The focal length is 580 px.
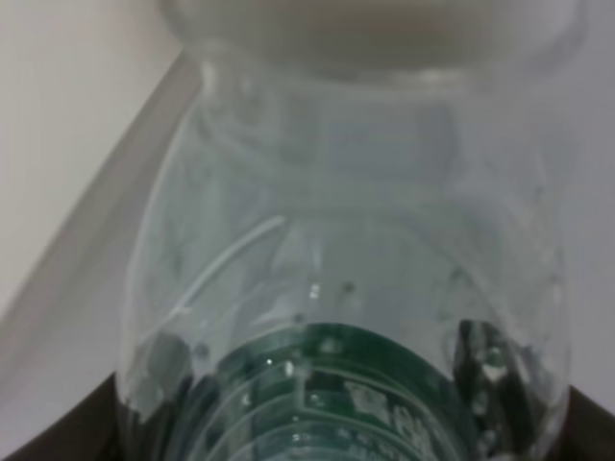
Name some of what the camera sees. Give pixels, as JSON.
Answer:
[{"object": "drink", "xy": [346, 287]}]

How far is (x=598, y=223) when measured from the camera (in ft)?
0.807

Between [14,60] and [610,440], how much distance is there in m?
0.216

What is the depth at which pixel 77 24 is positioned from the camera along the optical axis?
0.222 m

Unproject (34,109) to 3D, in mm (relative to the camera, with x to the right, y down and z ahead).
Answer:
(-107, -49, 230)

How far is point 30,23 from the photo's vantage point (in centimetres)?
20.7

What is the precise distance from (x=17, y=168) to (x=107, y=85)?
50mm

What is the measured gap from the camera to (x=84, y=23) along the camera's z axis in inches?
8.79

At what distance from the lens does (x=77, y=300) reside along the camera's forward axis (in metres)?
0.275

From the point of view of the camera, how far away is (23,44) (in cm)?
21.0

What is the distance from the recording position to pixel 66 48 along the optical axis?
0.736 ft

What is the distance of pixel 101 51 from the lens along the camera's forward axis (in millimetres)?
235

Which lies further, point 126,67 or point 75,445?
point 126,67

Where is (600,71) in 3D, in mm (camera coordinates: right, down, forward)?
(120, -66, 237)

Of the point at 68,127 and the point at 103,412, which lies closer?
the point at 103,412

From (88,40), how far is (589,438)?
216mm

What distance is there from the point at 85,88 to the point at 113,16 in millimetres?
31
